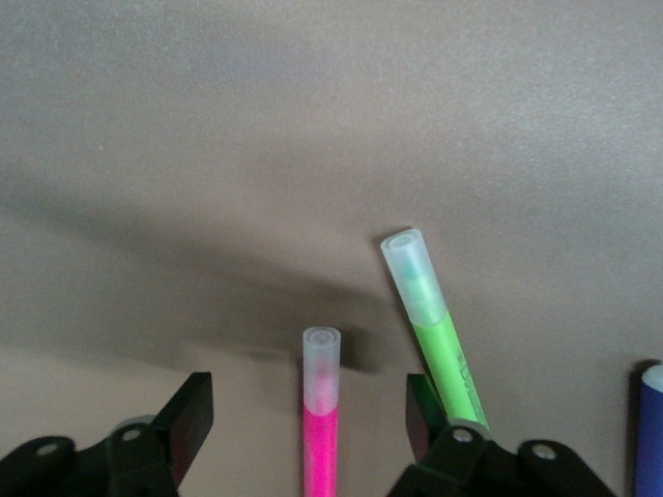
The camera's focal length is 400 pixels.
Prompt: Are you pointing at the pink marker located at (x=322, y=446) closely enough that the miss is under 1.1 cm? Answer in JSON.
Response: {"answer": false}

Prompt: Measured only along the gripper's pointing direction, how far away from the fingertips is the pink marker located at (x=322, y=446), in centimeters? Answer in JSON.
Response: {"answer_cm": 1.3}

